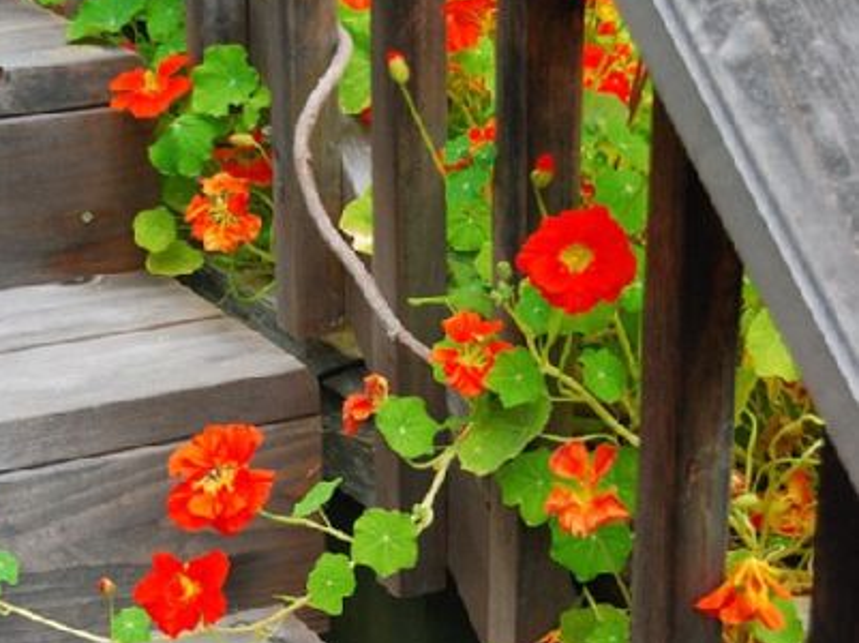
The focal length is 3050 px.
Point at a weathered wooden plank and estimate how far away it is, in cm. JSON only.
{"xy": [680, 639], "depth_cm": 162.9}
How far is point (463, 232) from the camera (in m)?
2.00
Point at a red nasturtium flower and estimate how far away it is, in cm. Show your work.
Pixel: (579, 260)
Edge pixels: (515, 264), (633, 253)
Apparent size = √((633 − 515)² + (264 − 253)²) = 119 px
Actual size ≈ 6.5 cm
Depth = focal length × actual size ÷ apparent size = 3050 × 6.5 ÷ 119 = 166.6 cm
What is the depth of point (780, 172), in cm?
141.5
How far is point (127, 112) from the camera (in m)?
2.26
